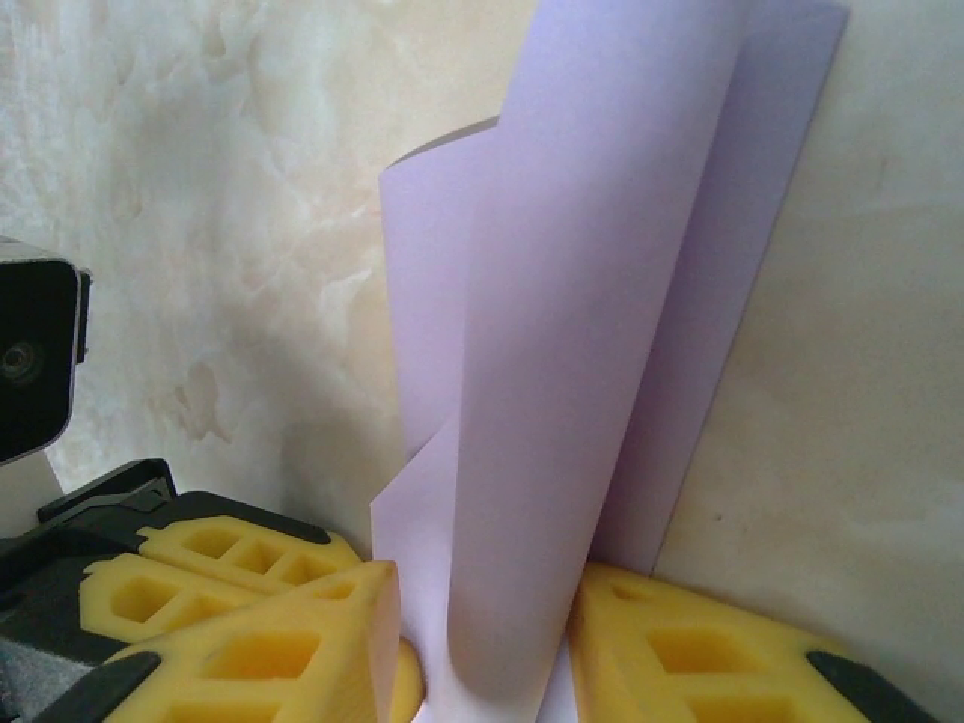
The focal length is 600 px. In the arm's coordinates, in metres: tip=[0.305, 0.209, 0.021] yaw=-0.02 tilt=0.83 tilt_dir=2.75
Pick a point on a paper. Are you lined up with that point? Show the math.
Paper: pixel (536, 226)
Where the gripper would land if lowered vertically: (486, 591)
Error right in the picture ≈ 0.019 m
Error up in the picture ≈ 0.054 m
Picture right, in the arm's axes = (cos(yaw), sin(yaw)) = (cos(-0.02), sin(-0.02)) = (1.000, -0.020)
Picture up, in the arm's axes = (-sin(yaw), cos(yaw)) = (0.020, 1.000)
Move = error right × picture right + error up × picture up = 0.019 × (1.000, -0.020) + 0.054 × (0.020, 1.000) = (0.020, 0.054) m
Goal = tip + move = (0.305, 0.209) + (0.020, 0.054) = (0.325, 0.263) m
Length of the move = √(0.020² + 0.054²) = 0.058 m
Lined up (within 0.02 m)? 0.058 ≥ 0.02, so no
